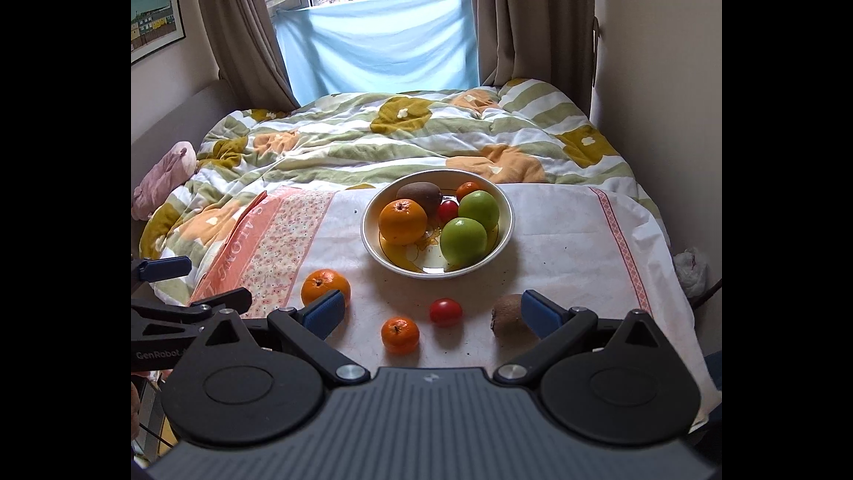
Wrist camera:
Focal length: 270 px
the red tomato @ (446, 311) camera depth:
270 mm
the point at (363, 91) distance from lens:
1473 mm
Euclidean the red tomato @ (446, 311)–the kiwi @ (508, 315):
64 mm
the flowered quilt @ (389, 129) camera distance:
965 mm
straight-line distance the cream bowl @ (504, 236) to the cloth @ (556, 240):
84 mm
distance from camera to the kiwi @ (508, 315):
240 mm
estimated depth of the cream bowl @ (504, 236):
320 mm
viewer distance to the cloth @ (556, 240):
345 mm
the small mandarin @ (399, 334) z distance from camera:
250 mm
